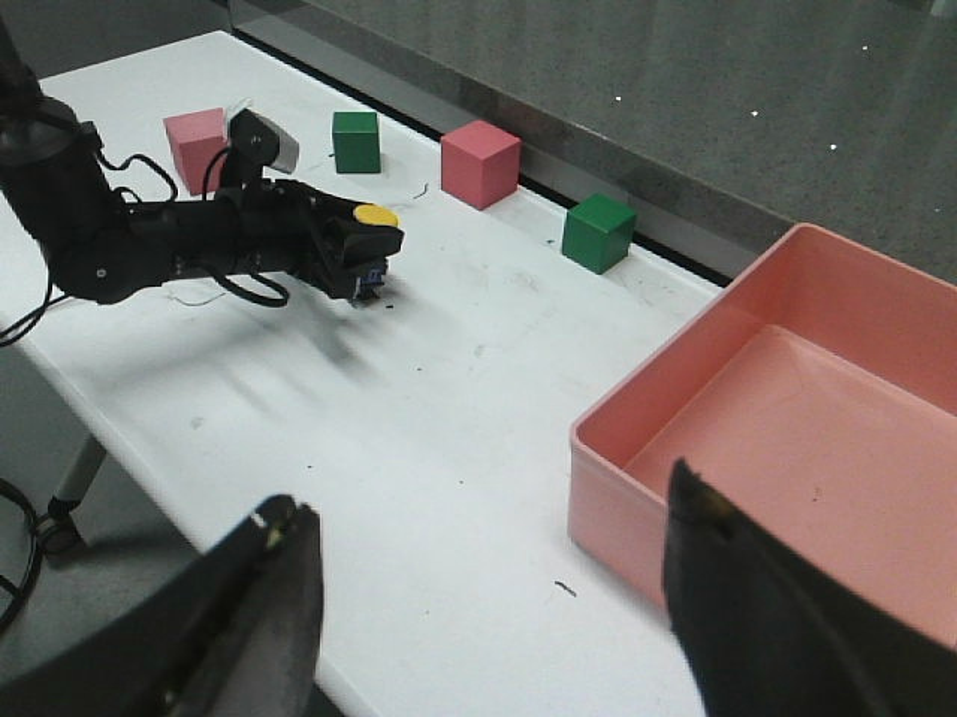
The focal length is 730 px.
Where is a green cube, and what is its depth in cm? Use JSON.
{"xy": [600, 224], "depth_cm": 67.2}
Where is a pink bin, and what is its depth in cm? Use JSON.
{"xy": [805, 392], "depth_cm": 58.9}
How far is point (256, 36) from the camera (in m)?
1.04
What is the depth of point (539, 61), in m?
0.81
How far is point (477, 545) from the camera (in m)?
0.48
